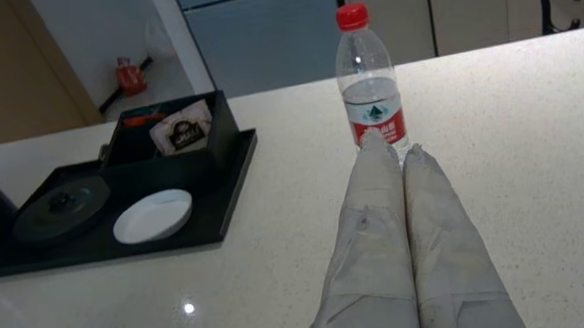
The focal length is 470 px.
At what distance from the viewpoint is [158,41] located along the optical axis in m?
4.334

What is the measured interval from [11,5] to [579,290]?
8.719ft

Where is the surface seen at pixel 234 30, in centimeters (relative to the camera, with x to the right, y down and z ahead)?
(-21.9, -54.5, 201.4)

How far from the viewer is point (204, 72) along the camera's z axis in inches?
84.27

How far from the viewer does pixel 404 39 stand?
6.578 feet

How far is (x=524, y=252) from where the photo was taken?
1.372 feet

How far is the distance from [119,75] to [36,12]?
0.871m

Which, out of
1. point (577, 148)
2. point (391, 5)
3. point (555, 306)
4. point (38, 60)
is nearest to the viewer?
point (555, 306)

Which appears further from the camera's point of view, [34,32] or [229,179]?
[34,32]

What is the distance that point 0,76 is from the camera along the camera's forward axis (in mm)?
2179

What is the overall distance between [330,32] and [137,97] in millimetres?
2159

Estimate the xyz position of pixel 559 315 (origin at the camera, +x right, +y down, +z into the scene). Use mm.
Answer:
(224, 126, 356)

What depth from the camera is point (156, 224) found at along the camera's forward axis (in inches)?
24.21

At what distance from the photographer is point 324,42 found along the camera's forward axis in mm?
1994

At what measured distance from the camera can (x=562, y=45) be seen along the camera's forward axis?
0.729 m

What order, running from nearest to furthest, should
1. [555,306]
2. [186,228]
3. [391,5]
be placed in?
[555,306]
[186,228]
[391,5]

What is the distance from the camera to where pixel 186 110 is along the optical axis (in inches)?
27.03

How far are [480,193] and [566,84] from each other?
266 millimetres

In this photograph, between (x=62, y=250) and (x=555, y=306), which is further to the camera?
(x=62, y=250)

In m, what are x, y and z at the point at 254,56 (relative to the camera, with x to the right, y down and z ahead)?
(-0.145, -0.453, 2.067)

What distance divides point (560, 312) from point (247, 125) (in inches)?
22.91

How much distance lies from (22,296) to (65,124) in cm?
204.9

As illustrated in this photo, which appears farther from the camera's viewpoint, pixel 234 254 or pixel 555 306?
pixel 234 254
